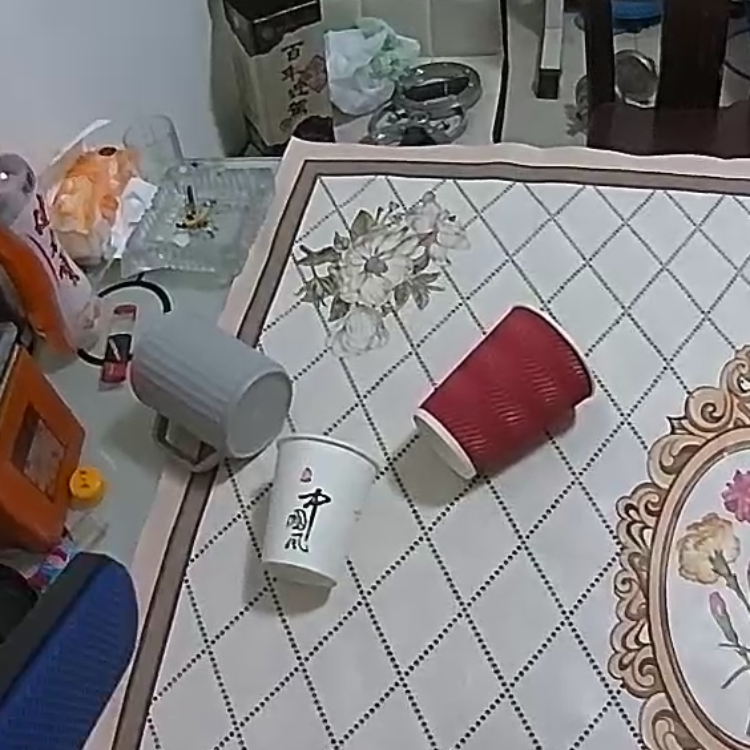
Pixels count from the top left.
- how wide the red ribbed cup at x=504, y=392 is, in meters? Just the number.
= 0.121
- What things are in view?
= Cups, a mug, a tablecloth, a glass ashtray, an orange box, plastic bags
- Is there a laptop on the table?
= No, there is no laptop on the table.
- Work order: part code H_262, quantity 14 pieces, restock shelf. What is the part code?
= H_262
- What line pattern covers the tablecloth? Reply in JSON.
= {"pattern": "diamond lattice of dotted lines"}
